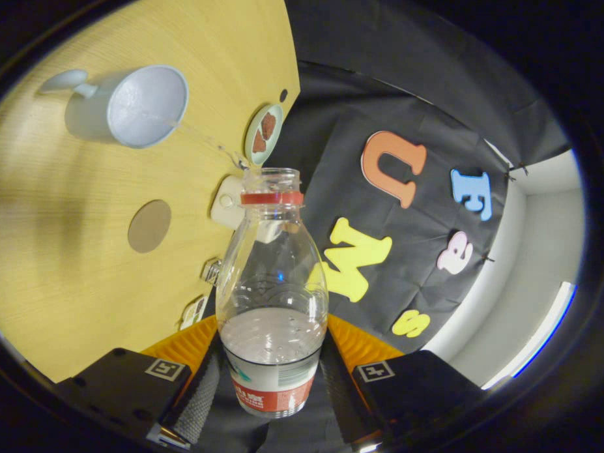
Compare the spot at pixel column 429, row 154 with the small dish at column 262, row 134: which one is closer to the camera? the small dish at column 262, row 134
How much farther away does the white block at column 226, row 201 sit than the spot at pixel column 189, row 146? 0.146 m
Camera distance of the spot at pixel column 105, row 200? 0.186 m
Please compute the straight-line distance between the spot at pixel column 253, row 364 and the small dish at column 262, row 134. 0.602 m
